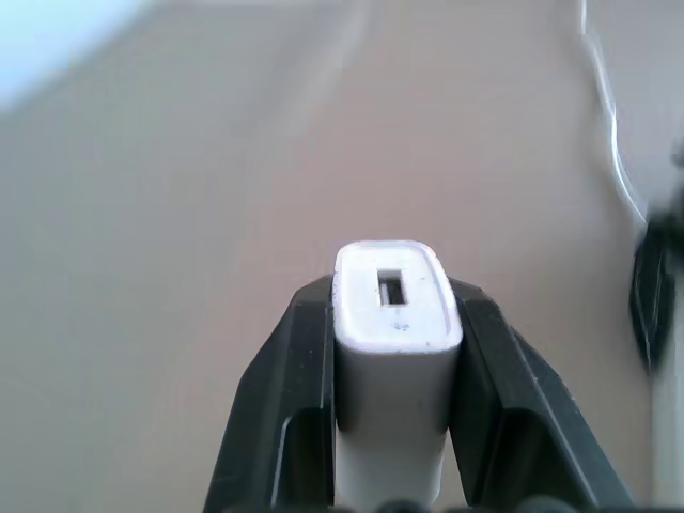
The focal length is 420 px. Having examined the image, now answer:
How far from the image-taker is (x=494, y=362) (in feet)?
0.212

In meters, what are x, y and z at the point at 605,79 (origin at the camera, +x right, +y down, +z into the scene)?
(0.267, -0.181, 0.424)

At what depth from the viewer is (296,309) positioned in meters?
0.079

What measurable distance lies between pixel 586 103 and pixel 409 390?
0.433 metres

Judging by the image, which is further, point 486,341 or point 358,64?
point 358,64

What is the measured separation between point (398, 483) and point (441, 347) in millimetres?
35

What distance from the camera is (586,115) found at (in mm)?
389

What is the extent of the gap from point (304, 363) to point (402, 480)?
0.124 ft

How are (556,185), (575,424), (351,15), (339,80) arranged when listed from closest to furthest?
(575,424) → (556,185) → (339,80) → (351,15)

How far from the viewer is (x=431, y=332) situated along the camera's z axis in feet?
0.228

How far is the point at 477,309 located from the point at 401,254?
0.060 ft

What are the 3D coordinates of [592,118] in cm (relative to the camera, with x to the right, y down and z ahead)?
(23.0, -12.9, 38.5)

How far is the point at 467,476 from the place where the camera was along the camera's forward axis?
0.226 ft

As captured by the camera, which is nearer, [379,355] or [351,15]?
[379,355]

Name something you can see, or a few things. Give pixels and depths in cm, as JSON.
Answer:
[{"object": "white charger", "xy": [397, 311], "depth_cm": 7.3}]

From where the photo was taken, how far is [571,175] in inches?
13.31

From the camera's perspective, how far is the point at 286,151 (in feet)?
1.325

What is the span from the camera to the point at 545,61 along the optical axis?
0.462 meters
